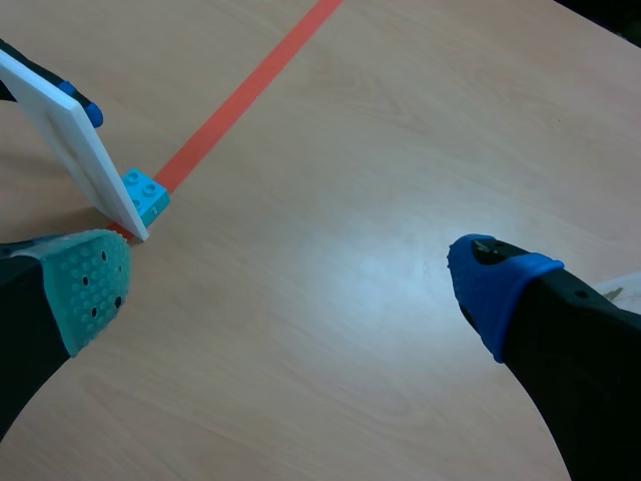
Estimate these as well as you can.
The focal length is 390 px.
Query: Of the two, the card near 70,140 and the surface at 217,408, which is closest to the camera? Tell me briefly.
Result: The card near 70,140 is nearer the lens.
Query: Of the two, the surface at 597,277 and the surface at 193,249, which is closest to the camera? Tell me briefly.
Result: The surface at 193,249 is nearer the lens.
Query: Of the two, the surface at 136,431 and the surface at 463,380, which is closest to the camera? Tell me briefly.
Result: The surface at 136,431 is nearer the lens.
Query: How long would a straight line from the surface at 597,277 to the card near 70,140 be, in centimetres? Tell me briefly.
Result: It comes to 42 centimeters.
Query: Tell me if the surface at 185,346 is nearer to the camera than 13 centimeters.
Result: nope
Query: Is the camera more than 10 centimeters away from the surface at 237,415?
Result: yep
